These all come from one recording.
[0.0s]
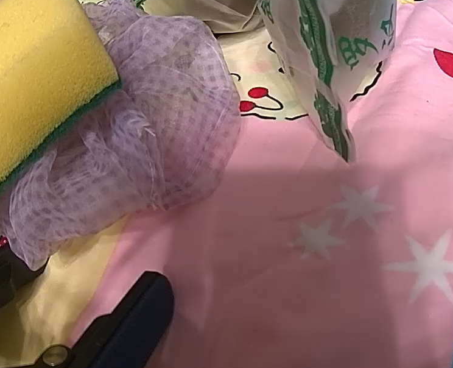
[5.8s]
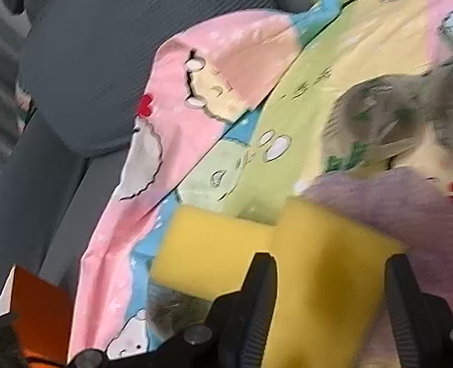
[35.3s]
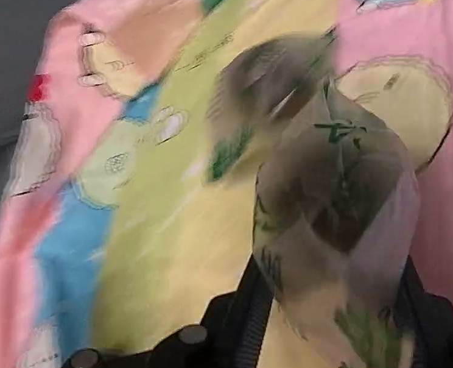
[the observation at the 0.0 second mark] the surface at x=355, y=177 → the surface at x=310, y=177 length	0.6 inches
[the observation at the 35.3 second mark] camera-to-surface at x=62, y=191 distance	16.7 inches
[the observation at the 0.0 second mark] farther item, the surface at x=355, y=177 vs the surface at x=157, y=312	the surface at x=355, y=177
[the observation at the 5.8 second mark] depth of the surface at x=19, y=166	40.2 inches
